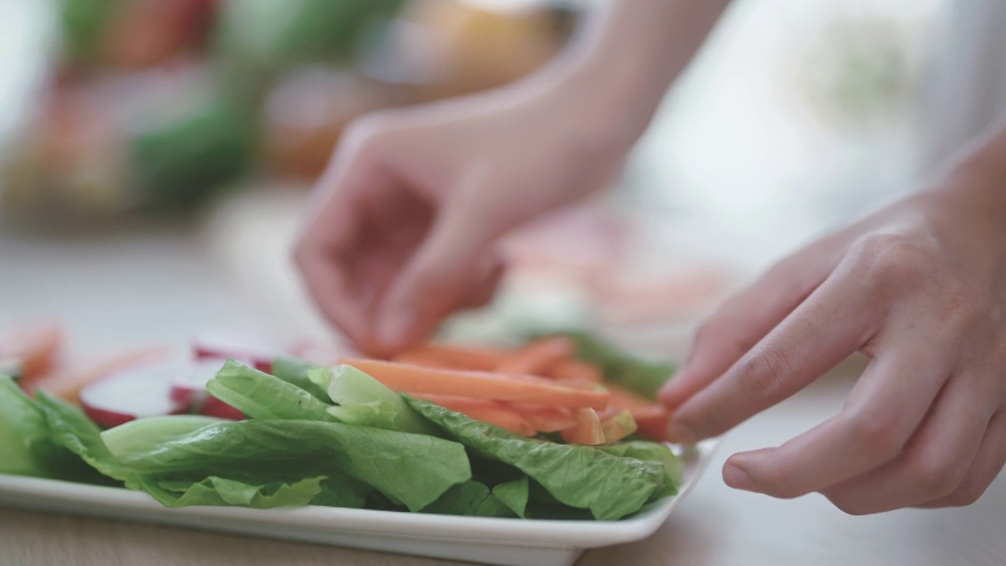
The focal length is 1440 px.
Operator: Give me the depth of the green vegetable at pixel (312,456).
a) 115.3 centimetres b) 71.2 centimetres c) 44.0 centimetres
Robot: c) 44.0 centimetres
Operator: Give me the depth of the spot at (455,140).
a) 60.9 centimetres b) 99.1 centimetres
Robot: a) 60.9 centimetres
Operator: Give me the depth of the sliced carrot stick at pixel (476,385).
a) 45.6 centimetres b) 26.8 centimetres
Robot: a) 45.6 centimetres
